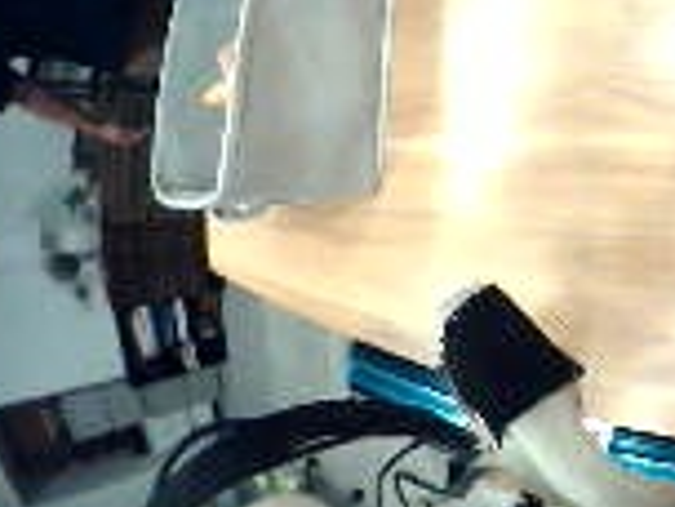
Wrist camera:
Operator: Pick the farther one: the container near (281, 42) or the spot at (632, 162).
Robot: As for the container near (281, 42) and the spot at (632, 162), the farther away is the container near (281, 42).
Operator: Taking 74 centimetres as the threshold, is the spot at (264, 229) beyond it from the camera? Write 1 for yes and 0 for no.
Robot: 0
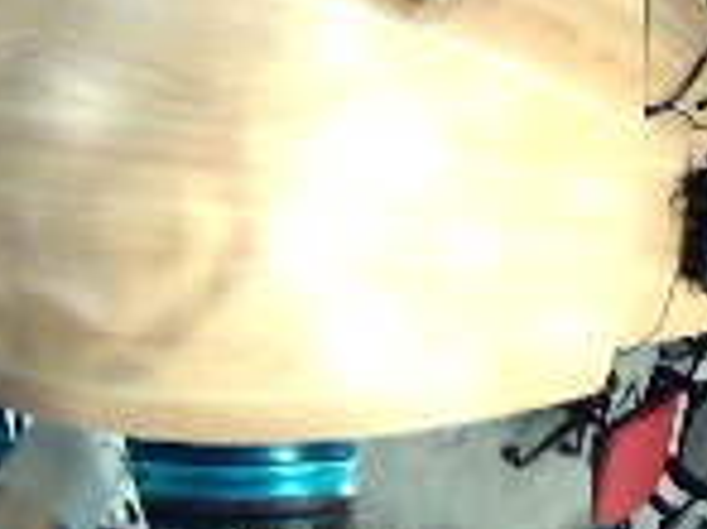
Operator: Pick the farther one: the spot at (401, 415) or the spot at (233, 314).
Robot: As for the spot at (401, 415) and the spot at (233, 314), the farther away is the spot at (401, 415).
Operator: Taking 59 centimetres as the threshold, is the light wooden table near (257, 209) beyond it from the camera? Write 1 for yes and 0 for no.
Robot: 0
